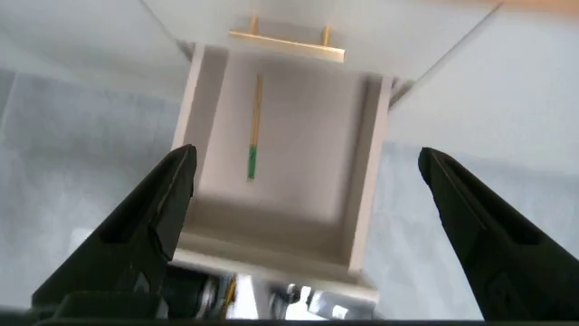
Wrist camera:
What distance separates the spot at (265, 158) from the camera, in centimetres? about 64.4 cm
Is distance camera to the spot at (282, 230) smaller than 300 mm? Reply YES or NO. NO
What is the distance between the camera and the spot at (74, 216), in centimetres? about 105.0 cm
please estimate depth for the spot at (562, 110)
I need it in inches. about 18.1 in
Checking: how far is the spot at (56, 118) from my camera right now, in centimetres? about 104.5 cm
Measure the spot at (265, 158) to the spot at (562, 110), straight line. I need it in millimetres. about 516 mm
